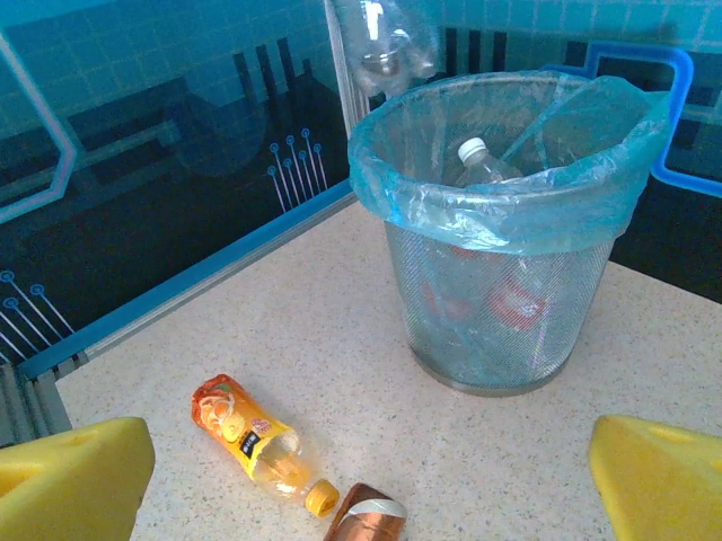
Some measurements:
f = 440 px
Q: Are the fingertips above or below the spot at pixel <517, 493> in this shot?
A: above
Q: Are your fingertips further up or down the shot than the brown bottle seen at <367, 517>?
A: up
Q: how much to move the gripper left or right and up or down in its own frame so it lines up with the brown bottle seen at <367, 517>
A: right: 0.1 inches, down: 11.0 inches
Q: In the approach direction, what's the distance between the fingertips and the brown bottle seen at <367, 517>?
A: 6.9 inches
